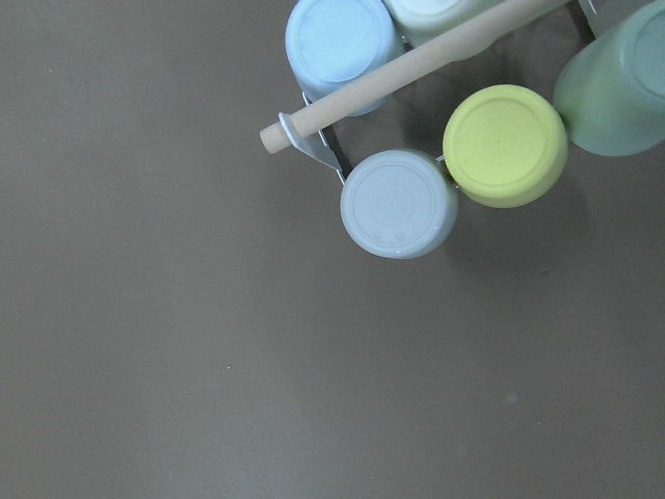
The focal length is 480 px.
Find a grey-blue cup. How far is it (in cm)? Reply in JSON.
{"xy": [399, 204], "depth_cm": 25.5}
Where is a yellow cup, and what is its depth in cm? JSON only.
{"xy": [506, 147], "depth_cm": 24.3}
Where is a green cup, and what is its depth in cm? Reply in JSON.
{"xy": [614, 89], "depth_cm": 24.1}
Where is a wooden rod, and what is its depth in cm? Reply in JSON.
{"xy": [416, 71], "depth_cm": 23.5}
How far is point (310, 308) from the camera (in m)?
0.433
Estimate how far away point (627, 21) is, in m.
0.234
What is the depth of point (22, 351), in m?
0.488
